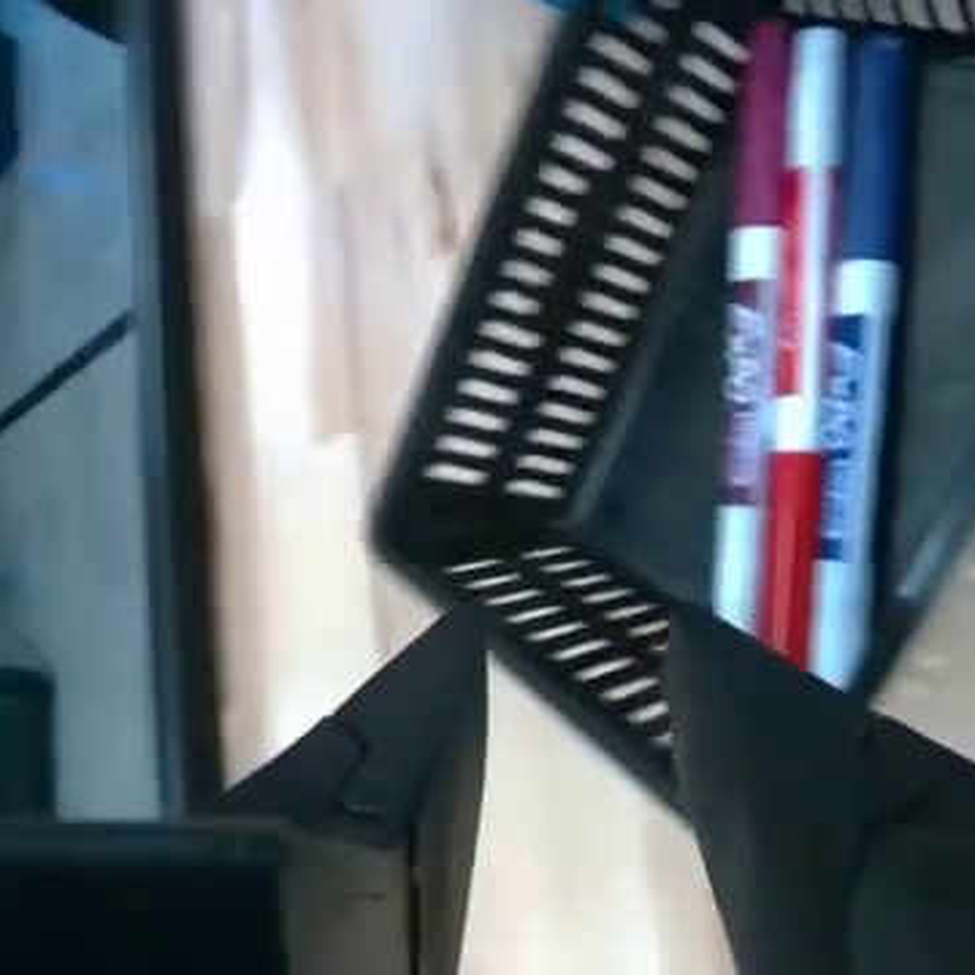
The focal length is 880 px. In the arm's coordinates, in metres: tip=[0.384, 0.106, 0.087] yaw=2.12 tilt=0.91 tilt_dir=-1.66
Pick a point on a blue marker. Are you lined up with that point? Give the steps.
Blue marker: at (884, 66)
Spot straight below the gripper: (866, 638)
Gap right in the picture ≈ 0.011 m
Gap up in the picture ≈ 0.113 m
Picture right, in the arm's axes = (cos(yaw), sin(yaw)) = (cos(2.12), sin(2.12)) = (-0.522, 0.853)
Picture up, in the arm's axes = (-sin(yaw), cos(yaw)) = (-0.853, -0.522)
Move = gap right × picture right + gap up × picture up = 0.011 × (-0.522, 0.853) + 0.113 × (-0.853, -0.522) = (-0.102, -0.050) m
Target = tip + move = (0.384, 0.106) + (-0.102, -0.050) = (0.282, 0.056) m
Distance to move = √((-0.102)² + (-0.050)²) = 0.114 m
Lined up (within 0.02 m)? 0.114 ≥ 0.02, so no
